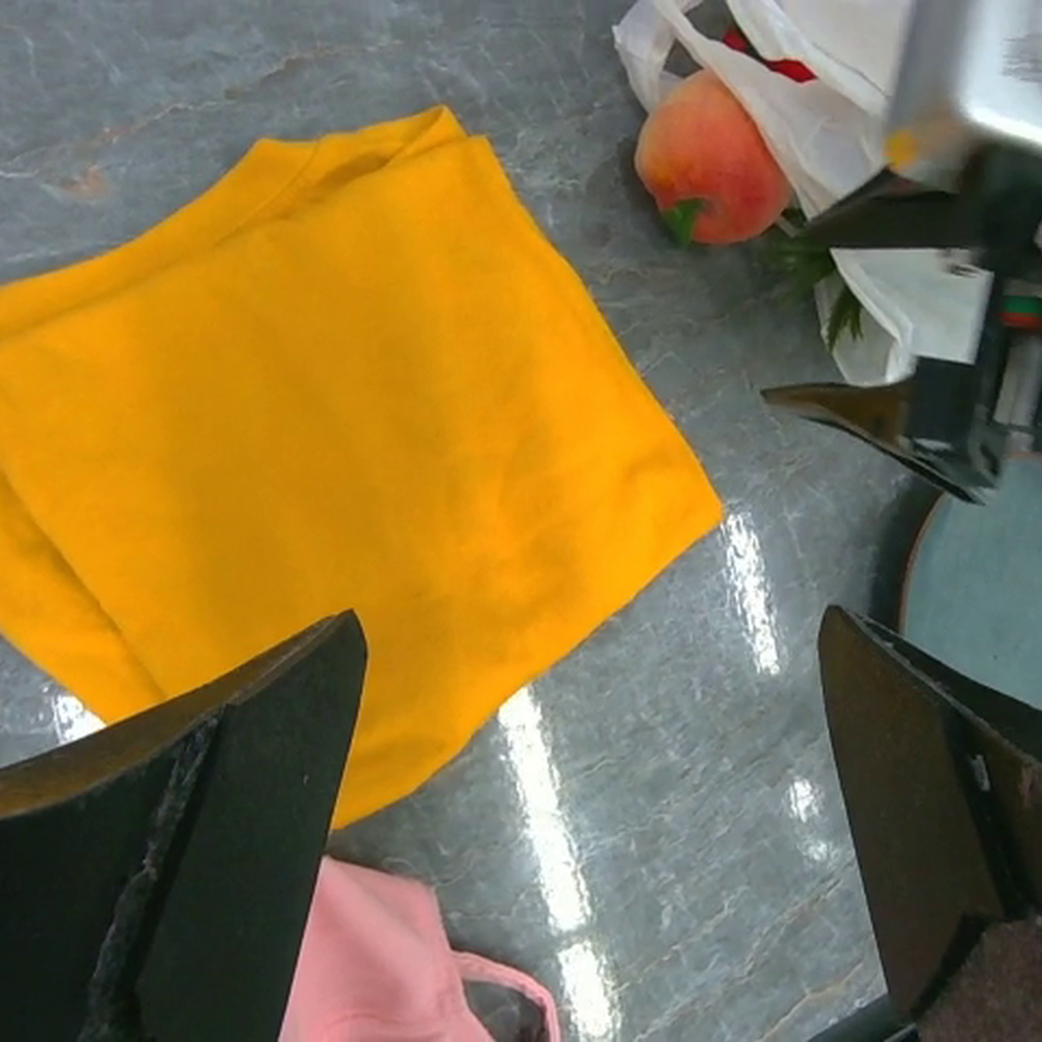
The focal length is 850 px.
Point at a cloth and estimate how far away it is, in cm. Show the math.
Pixel: (341, 391)
Opposite edges: (25, 651), (576, 280)
Apparent size = √((576 − 25)² + (651 − 280)²) = 664 px
Real size ≈ 25.8 cm
Distance from the camera = focal length × real size / apparent size = 850 × 25.8 / 664 = 33.0 cm
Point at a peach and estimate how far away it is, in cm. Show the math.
Pixel: (713, 179)
Opposite edges: (666, 97), (749, 238)
Apparent size = √((749 − 666)² + (238 − 97)²) = 164 px
Real size ≈ 7.1 cm
Distance from the camera = focal length × real size / apparent size = 850 × 7.1 / 164 = 36.8 cm
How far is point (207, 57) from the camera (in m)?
0.343
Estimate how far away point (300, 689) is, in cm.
11.6
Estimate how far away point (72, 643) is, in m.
0.293
